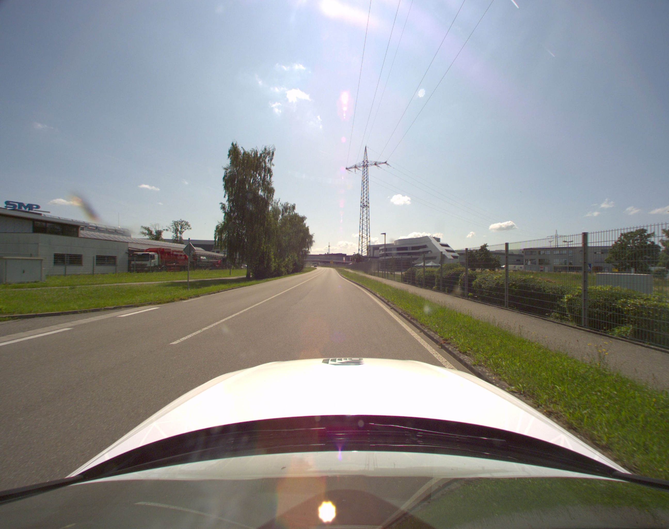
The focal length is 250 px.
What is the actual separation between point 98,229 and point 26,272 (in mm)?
77425

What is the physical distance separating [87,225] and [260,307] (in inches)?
1636

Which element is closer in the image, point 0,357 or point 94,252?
point 0,357

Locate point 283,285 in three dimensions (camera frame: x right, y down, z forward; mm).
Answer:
(-4547, 1754, 20301)

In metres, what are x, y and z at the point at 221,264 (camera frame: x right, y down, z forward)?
(-24.88, 0.35, 53.07)

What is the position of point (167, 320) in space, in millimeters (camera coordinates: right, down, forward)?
(-5129, 1682, 7470)

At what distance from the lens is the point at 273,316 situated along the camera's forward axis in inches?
305

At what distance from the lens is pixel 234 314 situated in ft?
26.3

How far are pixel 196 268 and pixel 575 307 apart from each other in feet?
159

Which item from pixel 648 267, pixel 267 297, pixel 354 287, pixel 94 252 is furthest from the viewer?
pixel 94 252

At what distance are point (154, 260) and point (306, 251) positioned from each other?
3703cm

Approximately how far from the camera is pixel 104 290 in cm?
1236

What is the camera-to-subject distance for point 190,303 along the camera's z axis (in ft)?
35.2

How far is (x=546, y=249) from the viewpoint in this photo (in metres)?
6.49

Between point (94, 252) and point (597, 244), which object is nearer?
point (597, 244)

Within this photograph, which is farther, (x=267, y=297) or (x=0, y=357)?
(x=267, y=297)

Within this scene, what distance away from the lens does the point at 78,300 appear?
10298 mm

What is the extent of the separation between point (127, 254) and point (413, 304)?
137 feet

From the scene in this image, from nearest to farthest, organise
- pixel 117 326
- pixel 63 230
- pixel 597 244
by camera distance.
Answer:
pixel 597 244 → pixel 117 326 → pixel 63 230

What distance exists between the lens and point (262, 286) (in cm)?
1938

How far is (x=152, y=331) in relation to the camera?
621 cm

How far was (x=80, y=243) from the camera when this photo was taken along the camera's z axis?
28572 millimetres

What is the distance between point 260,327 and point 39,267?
71.1 feet
